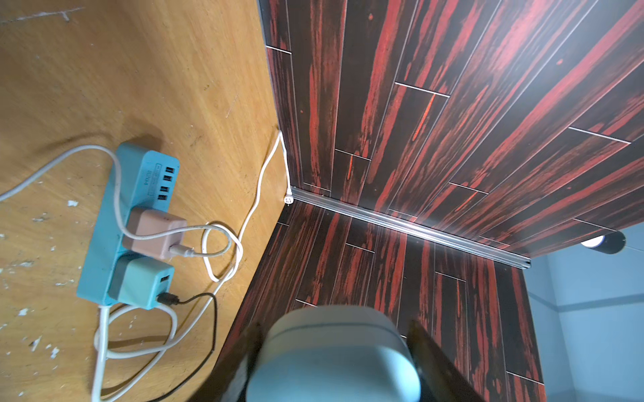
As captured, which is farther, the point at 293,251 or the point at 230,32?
the point at 293,251

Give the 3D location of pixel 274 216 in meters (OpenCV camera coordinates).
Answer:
(-0.187, 0.042, 0.768)

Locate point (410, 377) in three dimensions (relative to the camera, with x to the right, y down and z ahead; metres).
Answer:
(0.025, 0.050, 0.070)

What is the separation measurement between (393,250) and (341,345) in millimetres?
845

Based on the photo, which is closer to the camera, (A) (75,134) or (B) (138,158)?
(A) (75,134)

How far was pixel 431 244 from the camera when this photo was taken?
0.899 meters

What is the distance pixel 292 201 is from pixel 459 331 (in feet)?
2.334

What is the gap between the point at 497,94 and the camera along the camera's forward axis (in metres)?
0.412

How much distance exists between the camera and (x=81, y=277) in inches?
8.87

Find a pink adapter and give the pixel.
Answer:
(155,228)

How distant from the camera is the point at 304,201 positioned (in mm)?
916

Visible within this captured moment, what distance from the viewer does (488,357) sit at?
2.408ft

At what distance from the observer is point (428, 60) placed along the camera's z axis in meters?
0.398

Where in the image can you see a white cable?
(216, 243)

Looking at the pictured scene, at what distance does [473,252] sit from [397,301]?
1.239 ft

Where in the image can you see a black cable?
[215, 320]

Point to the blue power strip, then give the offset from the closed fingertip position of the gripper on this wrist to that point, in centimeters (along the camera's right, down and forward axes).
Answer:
(104, 243), offset (-22.6, -1.3, 13.0)

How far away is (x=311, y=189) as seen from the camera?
885 millimetres

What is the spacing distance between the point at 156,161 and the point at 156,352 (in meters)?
0.310

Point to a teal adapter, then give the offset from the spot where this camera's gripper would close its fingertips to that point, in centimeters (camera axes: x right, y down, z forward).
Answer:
(140,284), offset (-18.8, 2.5, 12.8)

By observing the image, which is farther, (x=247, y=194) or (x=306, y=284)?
(x=306, y=284)

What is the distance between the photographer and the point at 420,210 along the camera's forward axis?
2.609 ft
